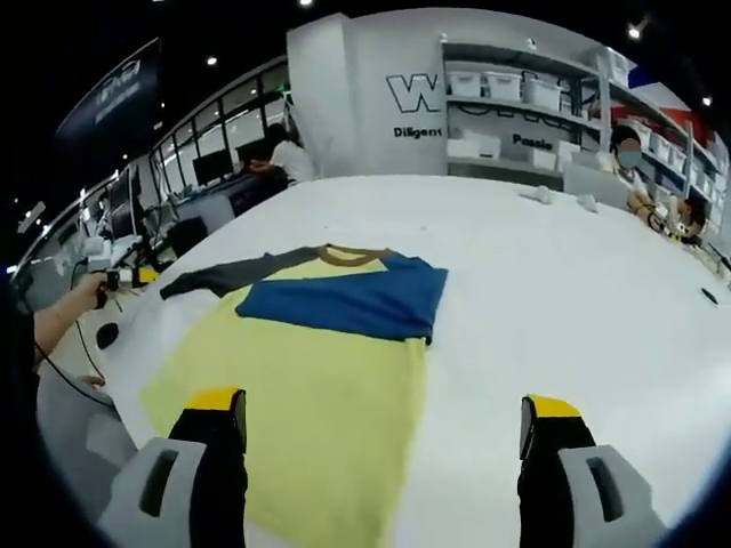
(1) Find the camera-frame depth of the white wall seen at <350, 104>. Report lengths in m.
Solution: 1.932 meters.
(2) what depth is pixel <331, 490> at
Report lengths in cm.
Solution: 14.1 centimeters.
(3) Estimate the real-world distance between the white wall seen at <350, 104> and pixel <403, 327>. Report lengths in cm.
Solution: 254.5 centimeters.
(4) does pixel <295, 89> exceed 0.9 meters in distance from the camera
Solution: Yes.
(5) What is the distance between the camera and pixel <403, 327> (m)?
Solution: 0.274 meters.
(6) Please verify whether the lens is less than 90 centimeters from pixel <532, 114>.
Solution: No.
